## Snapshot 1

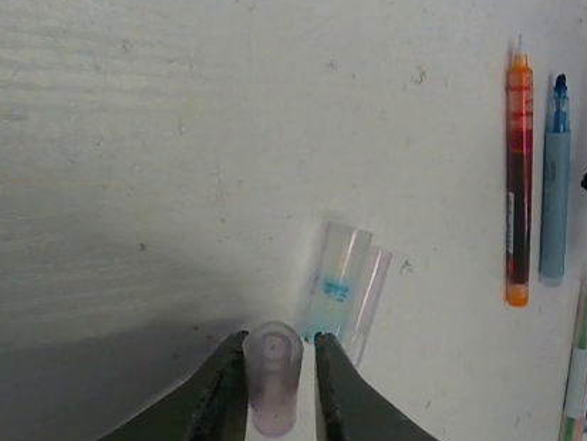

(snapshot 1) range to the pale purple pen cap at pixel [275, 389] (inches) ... 5.3
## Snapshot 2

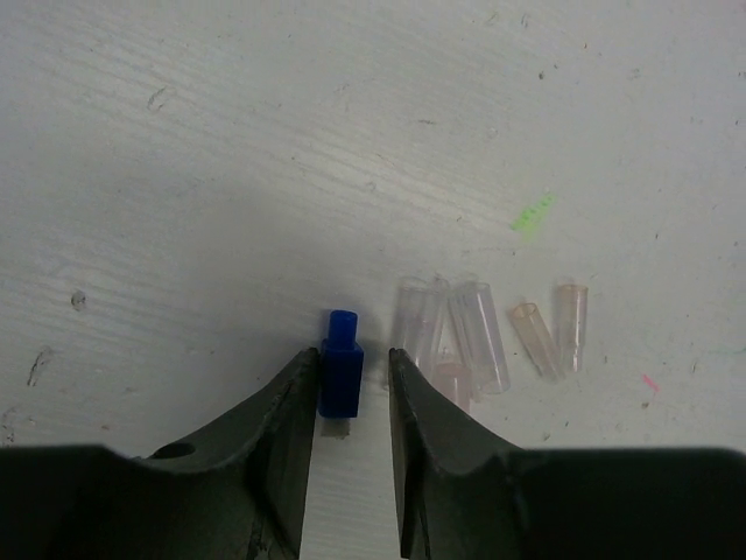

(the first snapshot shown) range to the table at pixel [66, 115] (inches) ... 4.5
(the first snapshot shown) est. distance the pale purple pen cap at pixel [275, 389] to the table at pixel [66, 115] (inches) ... 3.0
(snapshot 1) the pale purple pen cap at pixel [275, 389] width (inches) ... 0.5
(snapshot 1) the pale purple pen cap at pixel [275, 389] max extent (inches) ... 1.2
